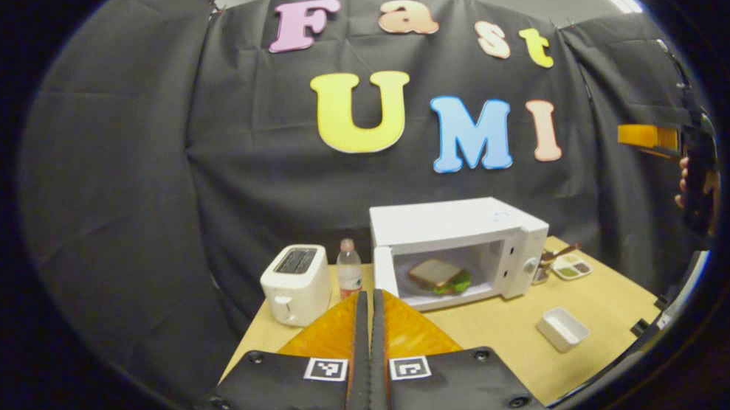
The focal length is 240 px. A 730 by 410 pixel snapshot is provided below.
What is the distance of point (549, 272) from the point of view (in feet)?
1.820

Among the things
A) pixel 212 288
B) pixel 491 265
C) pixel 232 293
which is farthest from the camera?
pixel 232 293

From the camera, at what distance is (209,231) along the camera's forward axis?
82.4cm

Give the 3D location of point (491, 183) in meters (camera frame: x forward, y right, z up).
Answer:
(0.859, 0.516, 0.092)

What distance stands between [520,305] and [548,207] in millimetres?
624

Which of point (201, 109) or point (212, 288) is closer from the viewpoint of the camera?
point (201, 109)

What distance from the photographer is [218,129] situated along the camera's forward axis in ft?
2.374

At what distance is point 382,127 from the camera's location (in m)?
0.773

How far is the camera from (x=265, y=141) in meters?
0.758

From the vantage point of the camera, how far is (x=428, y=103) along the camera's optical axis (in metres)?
0.772

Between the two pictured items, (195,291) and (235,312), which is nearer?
(195,291)

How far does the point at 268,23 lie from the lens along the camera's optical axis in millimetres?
646

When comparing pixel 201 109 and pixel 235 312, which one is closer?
pixel 201 109

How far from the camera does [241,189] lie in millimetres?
790

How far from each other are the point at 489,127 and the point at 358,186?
1.907 feet

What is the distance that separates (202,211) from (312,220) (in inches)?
18.52

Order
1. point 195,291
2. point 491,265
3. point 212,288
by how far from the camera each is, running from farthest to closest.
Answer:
point 212,288 > point 195,291 > point 491,265

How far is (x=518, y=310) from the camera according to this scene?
49.0 centimetres

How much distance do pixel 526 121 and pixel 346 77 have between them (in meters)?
0.790

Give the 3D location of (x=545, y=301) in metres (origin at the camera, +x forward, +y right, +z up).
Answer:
(0.480, 0.519, -0.335)

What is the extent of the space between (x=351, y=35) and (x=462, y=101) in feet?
1.741

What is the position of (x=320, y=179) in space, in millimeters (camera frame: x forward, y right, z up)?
(805, -154, 99)

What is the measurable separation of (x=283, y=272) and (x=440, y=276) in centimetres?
41.1
